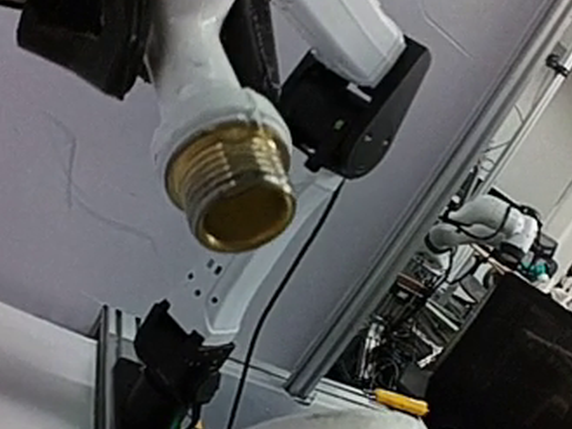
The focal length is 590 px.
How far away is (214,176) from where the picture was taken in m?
0.11

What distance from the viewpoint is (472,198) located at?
2.04 meters

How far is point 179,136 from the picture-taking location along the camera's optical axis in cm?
11.0

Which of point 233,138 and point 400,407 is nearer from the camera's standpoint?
point 233,138

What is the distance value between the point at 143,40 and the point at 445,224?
2.12m

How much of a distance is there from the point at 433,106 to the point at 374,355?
2147 millimetres

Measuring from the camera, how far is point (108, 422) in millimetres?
572

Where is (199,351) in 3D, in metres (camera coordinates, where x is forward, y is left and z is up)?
(0.546, 0.083, -0.129)

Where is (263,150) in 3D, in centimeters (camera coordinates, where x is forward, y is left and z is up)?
(11.1, 0.4, 1.2)

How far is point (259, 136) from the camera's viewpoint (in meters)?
0.11

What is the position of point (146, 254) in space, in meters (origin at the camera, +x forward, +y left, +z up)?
(0.718, 0.172, -0.049)

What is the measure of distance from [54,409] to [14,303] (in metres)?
0.19

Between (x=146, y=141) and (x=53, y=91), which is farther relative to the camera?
(x=146, y=141)

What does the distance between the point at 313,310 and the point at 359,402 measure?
0.750ft

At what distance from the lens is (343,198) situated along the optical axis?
29.60 inches

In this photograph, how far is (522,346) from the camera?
1582 millimetres

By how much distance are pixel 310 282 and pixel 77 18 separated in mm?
657

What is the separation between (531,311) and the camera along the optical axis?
62.64 inches

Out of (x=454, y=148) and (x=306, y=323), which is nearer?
(x=454, y=148)

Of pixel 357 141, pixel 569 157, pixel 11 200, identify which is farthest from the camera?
pixel 569 157

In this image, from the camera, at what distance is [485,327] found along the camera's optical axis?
1606 mm

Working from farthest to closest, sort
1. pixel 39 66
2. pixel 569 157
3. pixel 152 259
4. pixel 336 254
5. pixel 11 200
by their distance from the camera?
pixel 569 157 → pixel 336 254 → pixel 152 259 → pixel 11 200 → pixel 39 66

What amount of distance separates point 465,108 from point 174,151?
687mm
